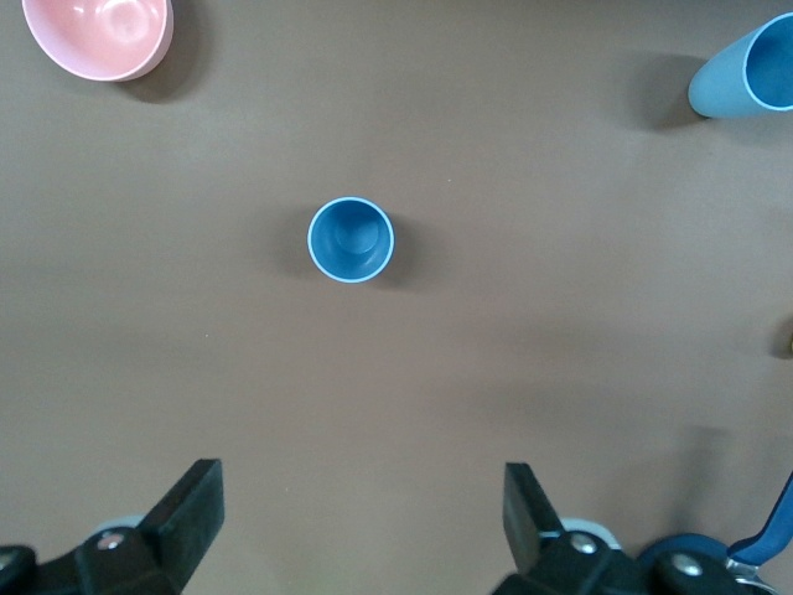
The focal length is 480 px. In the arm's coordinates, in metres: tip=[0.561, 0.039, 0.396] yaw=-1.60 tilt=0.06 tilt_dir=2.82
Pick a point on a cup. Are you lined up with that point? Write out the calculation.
Cup: pixel (351, 232)
Spot straight below the gripper: (392, 291)
Gap right in the image: about -0.046 m
Gap up in the image: about 0.069 m
Image right, in the arm's axes = (cos(yaw), sin(yaw)) = (cos(-1.60), sin(-1.60)) = (-0.029, -1.000)
Image up, in the arm's axes = (-sin(yaw), cos(yaw)) = (1.000, -0.029)
Move = gap right * image right + gap up * image up = -0.046 * (-0.029, -1.000) + 0.069 * (1.000, -0.029) = (0.070, 0.044) m
Target = tip + move = (0.561, 0.039) + (0.070, 0.044) = (0.631, 0.083) m
Distance to move = sqrt(0.070^2 + 0.044^2) = 0.083 m
Lined up (within 0.02 m)? 0.083 >= 0.02, so no
